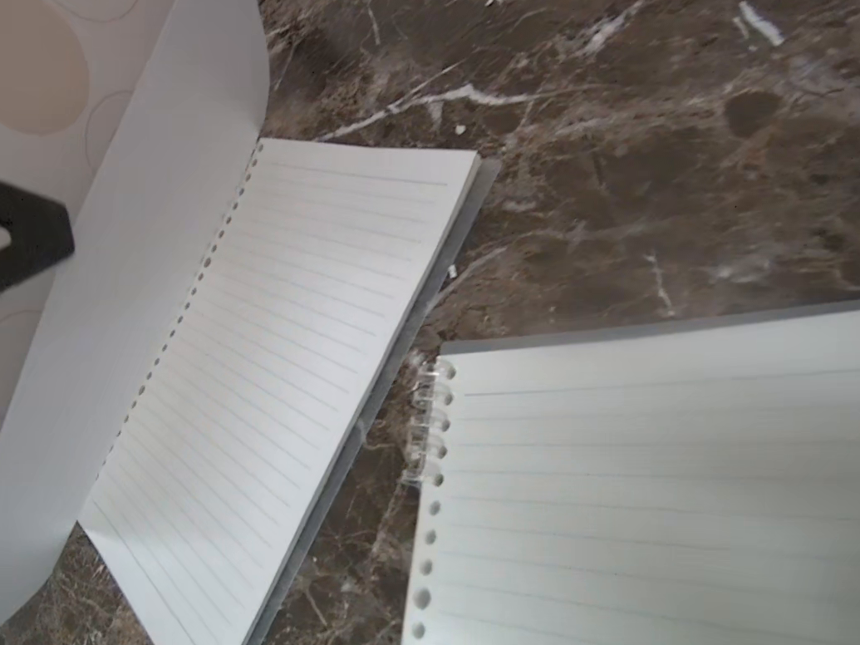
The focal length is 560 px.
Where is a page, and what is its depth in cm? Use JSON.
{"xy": [326, 242], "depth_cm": 29.6}
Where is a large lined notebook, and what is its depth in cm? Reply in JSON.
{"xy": [836, 526], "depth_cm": 13.6}
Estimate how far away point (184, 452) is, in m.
0.31
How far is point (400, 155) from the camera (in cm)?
28.3
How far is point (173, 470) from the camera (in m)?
0.31
